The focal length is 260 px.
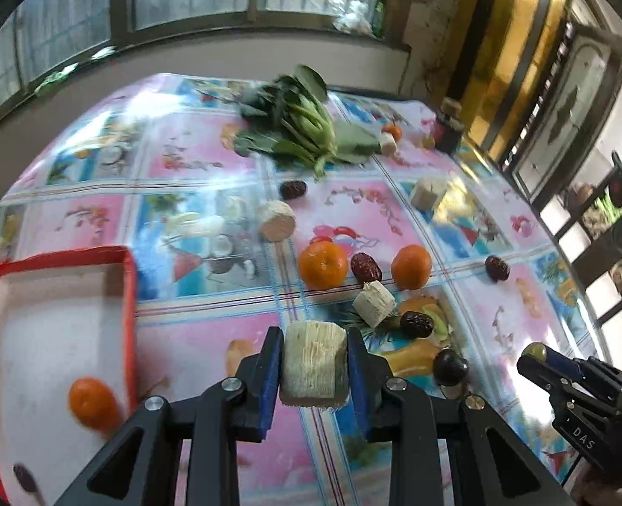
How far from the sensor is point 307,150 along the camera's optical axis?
0.30m

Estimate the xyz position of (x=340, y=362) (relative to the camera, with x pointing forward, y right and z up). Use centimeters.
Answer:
(9.0, 1.1, -4.0)

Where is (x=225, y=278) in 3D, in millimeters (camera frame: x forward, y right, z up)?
(189, -63, -19)

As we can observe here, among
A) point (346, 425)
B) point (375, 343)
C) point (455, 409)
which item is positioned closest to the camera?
point (455, 409)

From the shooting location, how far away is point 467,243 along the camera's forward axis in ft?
0.81

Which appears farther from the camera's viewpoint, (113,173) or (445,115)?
(445,115)

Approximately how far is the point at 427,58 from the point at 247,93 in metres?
1.18

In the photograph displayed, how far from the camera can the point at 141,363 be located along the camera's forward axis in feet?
0.46

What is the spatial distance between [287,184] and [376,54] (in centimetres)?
116.3

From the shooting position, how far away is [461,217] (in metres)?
0.27

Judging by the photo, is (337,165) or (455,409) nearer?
(455,409)

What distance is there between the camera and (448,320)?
0.622 feet

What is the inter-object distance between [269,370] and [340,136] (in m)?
0.33

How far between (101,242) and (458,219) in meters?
0.37

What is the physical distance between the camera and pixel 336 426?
0.443ft

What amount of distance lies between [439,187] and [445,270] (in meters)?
0.09

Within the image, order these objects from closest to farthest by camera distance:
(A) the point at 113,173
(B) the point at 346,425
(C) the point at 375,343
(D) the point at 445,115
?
(B) the point at 346,425, (C) the point at 375,343, (A) the point at 113,173, (D) the point at 445,115

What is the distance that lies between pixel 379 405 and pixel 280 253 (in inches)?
6.22

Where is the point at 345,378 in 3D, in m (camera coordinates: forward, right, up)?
(0.087, 0.012, -0.045)

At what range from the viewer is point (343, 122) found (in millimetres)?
376

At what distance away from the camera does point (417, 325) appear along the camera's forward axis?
169mm

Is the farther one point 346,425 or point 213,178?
point 213,178

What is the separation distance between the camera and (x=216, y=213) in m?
0.23
